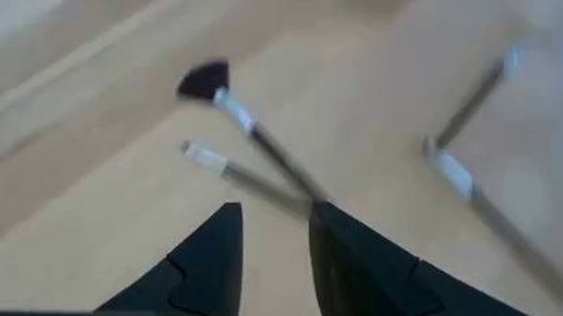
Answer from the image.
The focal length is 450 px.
fingertips to the longer black brush at (203, 87) along approach axis (centimeters) ... 25
the longer black brush at (203, 87) left-right relation to gripper ... left
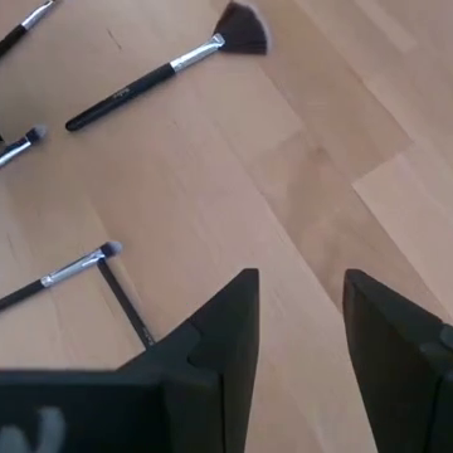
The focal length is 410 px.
fingertips to the slim black makeup brush at (239, 37) along approach axis (centimeters) ... 22
the slim black makeup brush at (239, 37) left-right relation to gripper ... left
